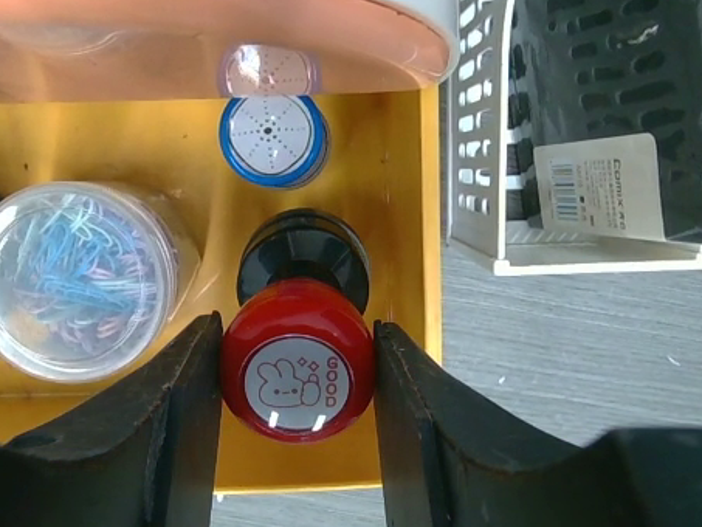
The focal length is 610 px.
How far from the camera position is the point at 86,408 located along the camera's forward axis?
0.284 feet

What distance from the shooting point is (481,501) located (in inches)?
2.24

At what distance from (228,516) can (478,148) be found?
246 mm

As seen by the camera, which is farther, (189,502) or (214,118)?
(214,118)

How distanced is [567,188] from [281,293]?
0.20m

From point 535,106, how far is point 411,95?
0.16 meters

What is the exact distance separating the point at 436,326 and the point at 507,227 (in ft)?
0.60

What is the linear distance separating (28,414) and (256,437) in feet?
0.30

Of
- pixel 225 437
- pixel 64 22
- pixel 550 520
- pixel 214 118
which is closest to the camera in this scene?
pixel 550 520

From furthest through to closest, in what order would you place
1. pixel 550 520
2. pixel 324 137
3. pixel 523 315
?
pixel 523 315, pixel 324 137, pixel 550 520

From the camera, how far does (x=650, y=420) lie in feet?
1.16

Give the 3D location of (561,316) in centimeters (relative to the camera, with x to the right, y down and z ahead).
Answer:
(11.5, 2.9, 33.9)

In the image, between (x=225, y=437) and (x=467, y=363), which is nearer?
(x=225, y=437)

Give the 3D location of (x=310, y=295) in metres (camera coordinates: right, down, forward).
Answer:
(-0.009, 0.007, 0.131)

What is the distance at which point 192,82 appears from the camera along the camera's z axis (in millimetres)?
122

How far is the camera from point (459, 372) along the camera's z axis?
0.34m

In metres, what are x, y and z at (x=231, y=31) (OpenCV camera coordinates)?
(-0.018, -0.034, 0.088)

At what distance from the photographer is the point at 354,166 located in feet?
0.72

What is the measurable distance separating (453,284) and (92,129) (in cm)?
20.0

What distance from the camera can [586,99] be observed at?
0.885 ft

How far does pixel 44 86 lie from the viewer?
0.384ft

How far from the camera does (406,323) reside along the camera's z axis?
187 mm
